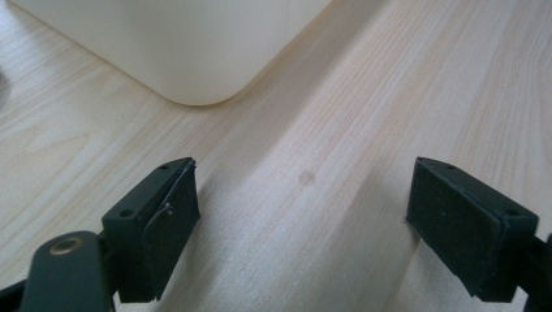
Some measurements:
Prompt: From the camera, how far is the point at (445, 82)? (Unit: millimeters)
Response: 134

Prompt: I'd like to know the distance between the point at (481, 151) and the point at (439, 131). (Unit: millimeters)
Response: 18

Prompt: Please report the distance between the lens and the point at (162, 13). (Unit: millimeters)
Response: 85

